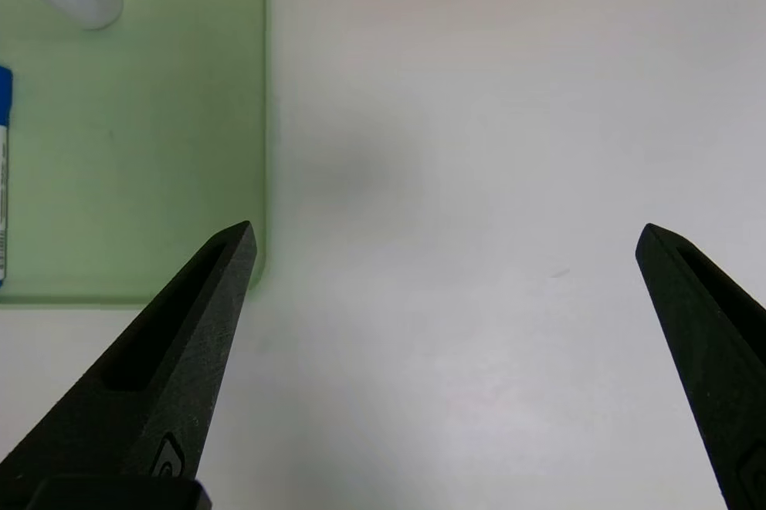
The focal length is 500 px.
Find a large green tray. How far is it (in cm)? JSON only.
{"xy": [137, 121], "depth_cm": 33.4}
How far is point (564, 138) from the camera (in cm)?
34.9
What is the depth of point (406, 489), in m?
0.349
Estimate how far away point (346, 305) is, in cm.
34.4
